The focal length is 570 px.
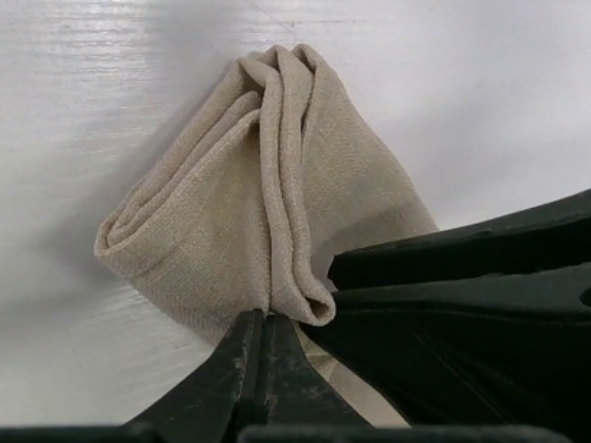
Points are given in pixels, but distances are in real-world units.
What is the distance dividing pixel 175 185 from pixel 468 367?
84mm

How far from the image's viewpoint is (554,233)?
133mm

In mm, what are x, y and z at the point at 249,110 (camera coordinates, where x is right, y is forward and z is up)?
(-13, 161, 31)

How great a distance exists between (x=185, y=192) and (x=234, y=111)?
0.102ft

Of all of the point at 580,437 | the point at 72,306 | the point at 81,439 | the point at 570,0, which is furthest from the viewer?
the point at 570,0

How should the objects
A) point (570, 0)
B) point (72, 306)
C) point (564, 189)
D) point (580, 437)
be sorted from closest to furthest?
point (580, 437), point (72, 306), point (570, 0), point (564, 189)

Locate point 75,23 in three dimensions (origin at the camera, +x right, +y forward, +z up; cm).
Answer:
(-5.8, 15.0, 5.2)

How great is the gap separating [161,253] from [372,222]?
0.072 metres

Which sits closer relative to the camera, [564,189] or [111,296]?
[111,296]

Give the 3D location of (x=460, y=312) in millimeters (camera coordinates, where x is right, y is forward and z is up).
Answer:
(35, 118, -19)

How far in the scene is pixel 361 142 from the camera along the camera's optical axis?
0.568 feet

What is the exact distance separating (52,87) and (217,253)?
2.44 inches

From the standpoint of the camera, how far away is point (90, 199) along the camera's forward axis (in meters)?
0.160

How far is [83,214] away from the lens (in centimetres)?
16.0

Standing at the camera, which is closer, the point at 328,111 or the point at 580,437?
the point at 580,437

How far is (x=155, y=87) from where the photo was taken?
16.5cm

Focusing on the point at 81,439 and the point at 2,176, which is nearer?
the point at 81,439

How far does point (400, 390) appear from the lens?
5.43 inches

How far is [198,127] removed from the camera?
0.163m

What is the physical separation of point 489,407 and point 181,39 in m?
0.128

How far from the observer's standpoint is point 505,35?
9.42 inches

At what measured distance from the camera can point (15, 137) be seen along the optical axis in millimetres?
147

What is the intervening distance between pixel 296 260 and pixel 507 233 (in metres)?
0.052
